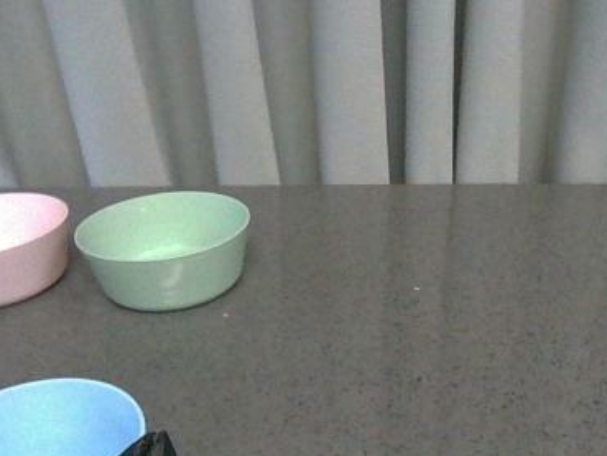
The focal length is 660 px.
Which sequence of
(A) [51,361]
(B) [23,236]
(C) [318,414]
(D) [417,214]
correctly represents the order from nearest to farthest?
(C) [318,414], (A) [51,361], (B) [23,236], (D) [417,214]

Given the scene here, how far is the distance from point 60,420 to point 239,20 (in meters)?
0.439

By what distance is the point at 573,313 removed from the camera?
415 millimetres

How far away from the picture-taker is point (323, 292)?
46.0cm

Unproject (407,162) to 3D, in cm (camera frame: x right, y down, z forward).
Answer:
(10.4, -6.4, 65.3)

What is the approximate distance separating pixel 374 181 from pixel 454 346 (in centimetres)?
29.2

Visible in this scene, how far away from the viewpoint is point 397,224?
0.560 m

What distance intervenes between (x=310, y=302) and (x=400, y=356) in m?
0.087

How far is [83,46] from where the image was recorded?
0.630 meters

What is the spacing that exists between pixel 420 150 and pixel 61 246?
33.4 centimetres

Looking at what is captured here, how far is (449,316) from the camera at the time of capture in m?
0.420

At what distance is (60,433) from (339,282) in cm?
25.5

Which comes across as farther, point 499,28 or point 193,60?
point 193,60

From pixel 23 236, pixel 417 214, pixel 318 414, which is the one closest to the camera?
pixel 318 414

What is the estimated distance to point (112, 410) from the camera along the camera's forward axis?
242 mm

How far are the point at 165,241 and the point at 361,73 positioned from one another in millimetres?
236

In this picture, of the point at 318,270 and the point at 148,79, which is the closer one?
the point at 318,270

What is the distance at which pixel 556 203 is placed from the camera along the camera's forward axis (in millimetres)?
586

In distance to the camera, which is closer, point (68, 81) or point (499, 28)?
point (499, 28)

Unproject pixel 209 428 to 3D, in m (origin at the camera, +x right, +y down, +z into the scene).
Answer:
(-0.048, 0.104, 0.336)

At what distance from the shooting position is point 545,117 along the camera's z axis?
25.07 inches

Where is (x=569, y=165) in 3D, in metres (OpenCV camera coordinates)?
(0.262, -0.062, 0.629)

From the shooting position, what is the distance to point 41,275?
0.476 m
